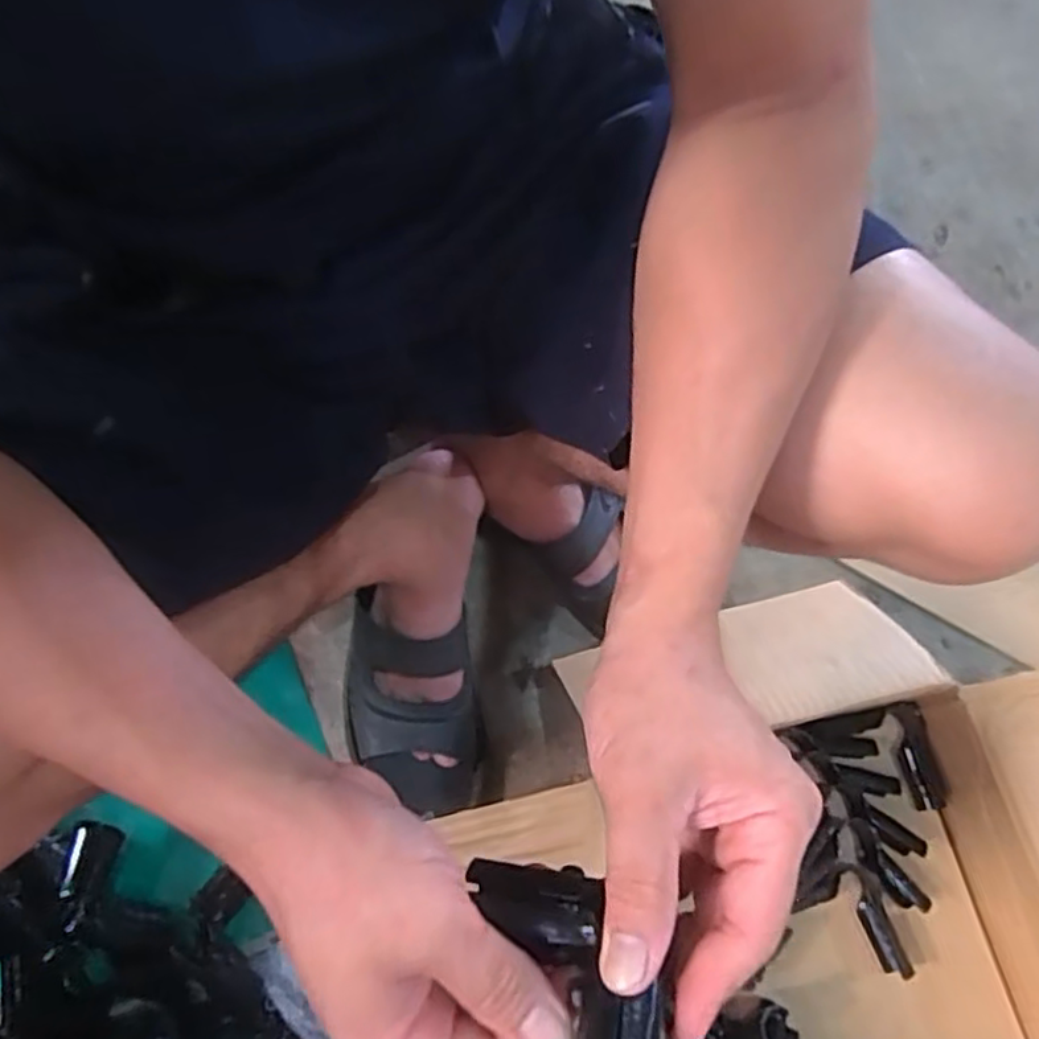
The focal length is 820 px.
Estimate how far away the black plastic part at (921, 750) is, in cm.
64.9
